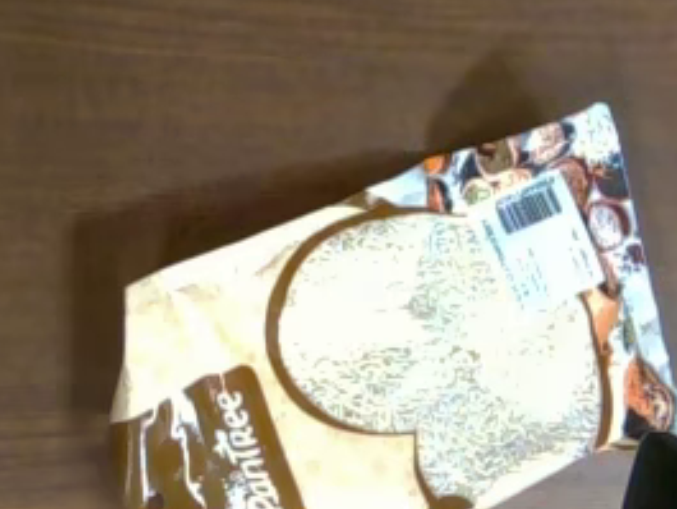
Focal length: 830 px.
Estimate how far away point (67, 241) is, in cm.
32.0
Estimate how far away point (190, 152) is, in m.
0.326
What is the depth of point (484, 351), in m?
0.333
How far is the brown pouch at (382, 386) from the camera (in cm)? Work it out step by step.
True span: about 22.8 cm
Edges: (122, 495), (649, 276)
Apparent span = sqrt((649 - 122)^2 + (495 - 276)^2) = 571 px
Distance = focal length * true span / apparent span = 830 * 22.8 / 571 = 33.1 cm
